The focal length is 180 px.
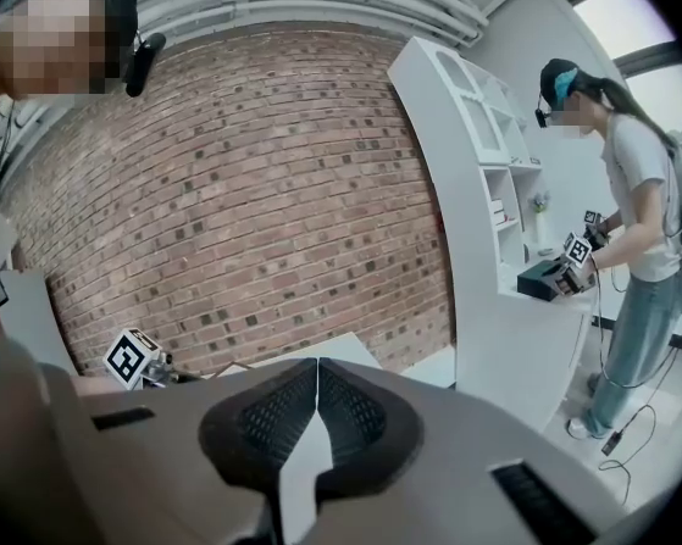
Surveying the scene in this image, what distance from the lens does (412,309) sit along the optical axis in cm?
89.4

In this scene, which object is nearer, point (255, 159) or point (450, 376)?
point (255, 159)

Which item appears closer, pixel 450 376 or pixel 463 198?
pixel 463 198

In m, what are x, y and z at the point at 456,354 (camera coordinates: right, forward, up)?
(0.692, 0.965, -0.480)

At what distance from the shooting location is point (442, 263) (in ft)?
3.042

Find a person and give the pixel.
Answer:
(638, 216)

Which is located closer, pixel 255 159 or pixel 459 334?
pixel 255 159

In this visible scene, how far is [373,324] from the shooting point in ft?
2.733

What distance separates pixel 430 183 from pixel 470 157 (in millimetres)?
292

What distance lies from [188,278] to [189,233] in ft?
0.581

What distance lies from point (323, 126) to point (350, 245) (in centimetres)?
54.5

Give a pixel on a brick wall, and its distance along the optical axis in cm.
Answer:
[264, 182], 63.1 cm

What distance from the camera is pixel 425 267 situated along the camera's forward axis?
892 millimetres

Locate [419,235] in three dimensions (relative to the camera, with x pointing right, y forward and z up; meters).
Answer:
(0.381, 0.864, 0.176)

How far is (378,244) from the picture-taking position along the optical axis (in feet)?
2.624

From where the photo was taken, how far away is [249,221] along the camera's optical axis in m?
0.631

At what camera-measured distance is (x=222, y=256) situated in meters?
0.613

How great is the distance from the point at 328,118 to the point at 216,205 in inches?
24.17

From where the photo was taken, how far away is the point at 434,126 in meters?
0.640
